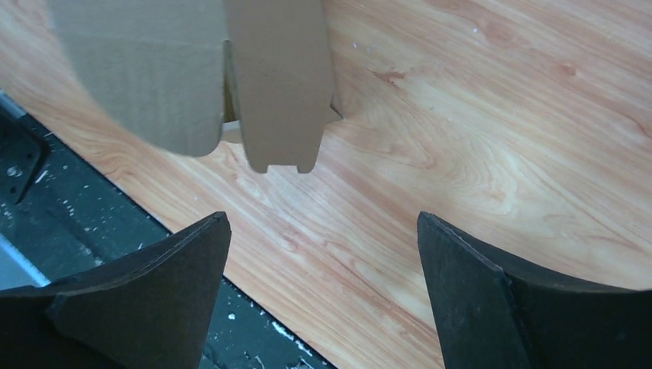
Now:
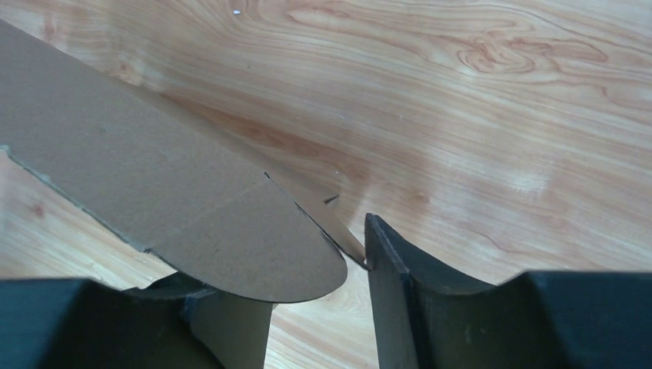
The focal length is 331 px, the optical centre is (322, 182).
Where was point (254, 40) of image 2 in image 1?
out of view
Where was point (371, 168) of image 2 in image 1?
[516, 30]
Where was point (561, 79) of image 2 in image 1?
out of view
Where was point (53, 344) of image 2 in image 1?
on the gripper
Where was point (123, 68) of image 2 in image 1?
out of view
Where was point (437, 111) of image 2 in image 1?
out of view
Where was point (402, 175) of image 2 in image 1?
[551, 42]
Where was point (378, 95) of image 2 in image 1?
out of view
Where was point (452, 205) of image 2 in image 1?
[601, 81]
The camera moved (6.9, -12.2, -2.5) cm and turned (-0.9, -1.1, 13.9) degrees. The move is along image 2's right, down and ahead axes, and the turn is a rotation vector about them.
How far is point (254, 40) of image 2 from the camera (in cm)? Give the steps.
Same point in image 1: out of view, so can't triangulate
Depth by eye ≈ 25.1 cm
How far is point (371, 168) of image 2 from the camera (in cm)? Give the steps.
Same point in image 1: (516, 30)
Lens distortion: small
With the camera's turn undone = (516, 30) rotated by (0.9, 1.1, -13.9) degrees = (482, -22)
Disparity in y = -22 − 168 = -190 px
Pixels from centre = -22 − 182 = -204 px
Depth = (focal length × move down − pixels from centre × move ahead) ÷ disparity = (331 × (-12.2) − (-204) × (-2.5)) ÷ (-190) = (-4038.2 − 510) ÷ (-190) = -4548.2 ÷ (-190) = 23.9 cm
